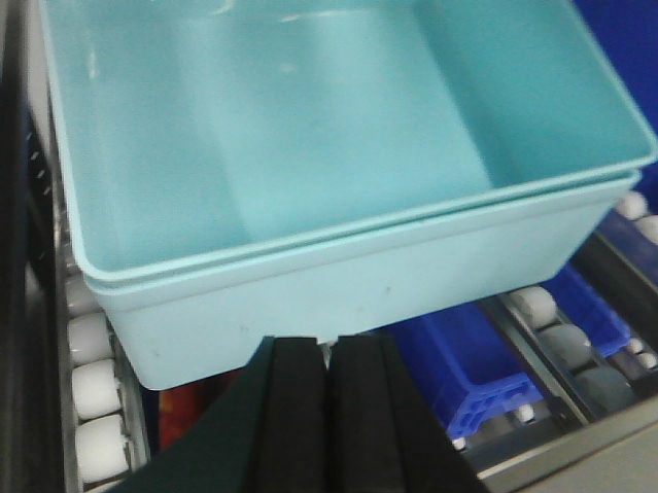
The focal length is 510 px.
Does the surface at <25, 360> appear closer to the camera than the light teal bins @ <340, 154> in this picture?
Yes.
